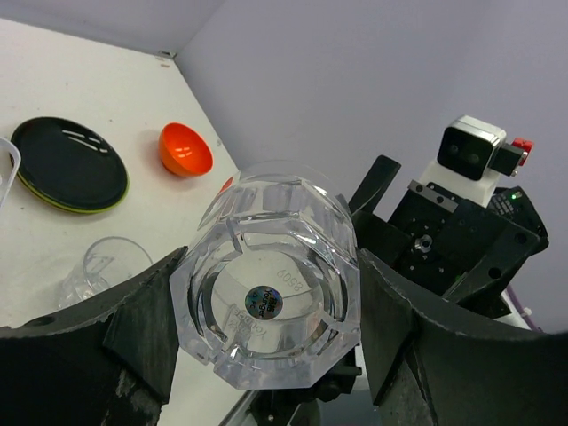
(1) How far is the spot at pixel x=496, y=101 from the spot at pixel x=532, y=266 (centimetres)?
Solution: I get 33.4 cm.
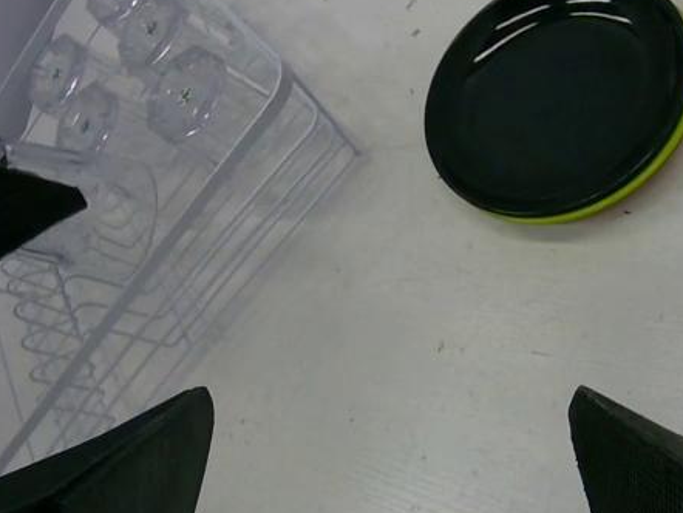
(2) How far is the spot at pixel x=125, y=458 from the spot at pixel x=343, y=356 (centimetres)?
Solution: I get 31.1 cm.
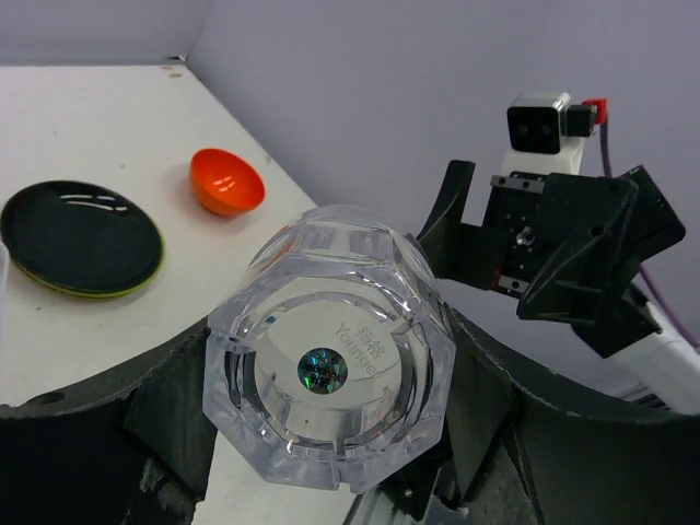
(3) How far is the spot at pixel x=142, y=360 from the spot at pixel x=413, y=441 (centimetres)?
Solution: I get 6.9 cm.
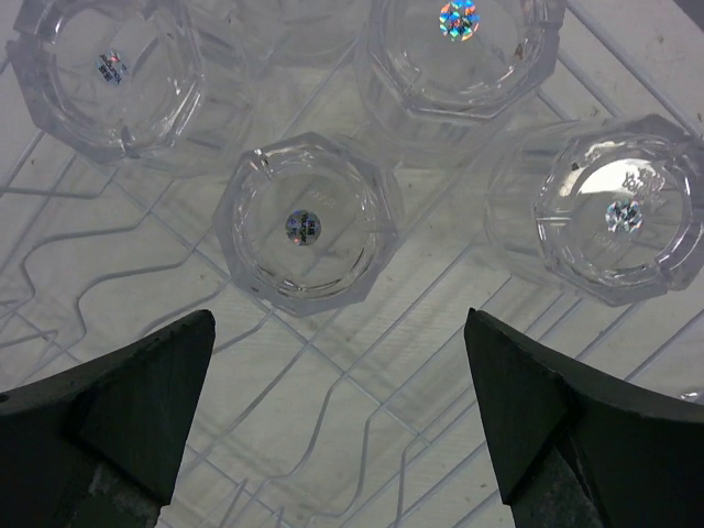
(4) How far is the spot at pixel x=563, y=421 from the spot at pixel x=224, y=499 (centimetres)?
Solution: I get 30.2 cm.
